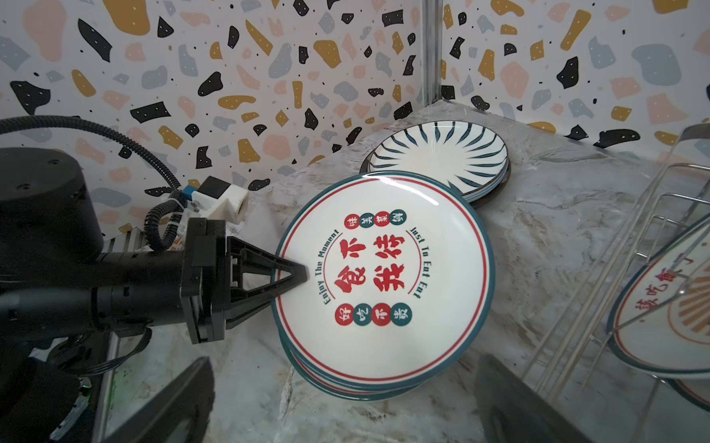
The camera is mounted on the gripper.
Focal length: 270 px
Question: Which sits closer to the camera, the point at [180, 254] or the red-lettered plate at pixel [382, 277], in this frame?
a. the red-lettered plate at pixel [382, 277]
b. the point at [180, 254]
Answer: b

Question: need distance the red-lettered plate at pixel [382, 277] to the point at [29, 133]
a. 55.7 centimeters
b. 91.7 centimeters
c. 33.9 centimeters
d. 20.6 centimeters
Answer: a

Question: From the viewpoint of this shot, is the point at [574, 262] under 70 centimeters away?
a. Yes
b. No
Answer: a

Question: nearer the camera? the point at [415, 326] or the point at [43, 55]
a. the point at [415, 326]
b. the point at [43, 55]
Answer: a

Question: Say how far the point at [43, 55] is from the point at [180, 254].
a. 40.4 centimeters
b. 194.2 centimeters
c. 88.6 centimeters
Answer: a

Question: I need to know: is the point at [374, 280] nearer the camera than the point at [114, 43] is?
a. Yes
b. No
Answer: a

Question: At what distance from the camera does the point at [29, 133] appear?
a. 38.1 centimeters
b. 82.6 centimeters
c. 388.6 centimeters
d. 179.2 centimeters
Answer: a

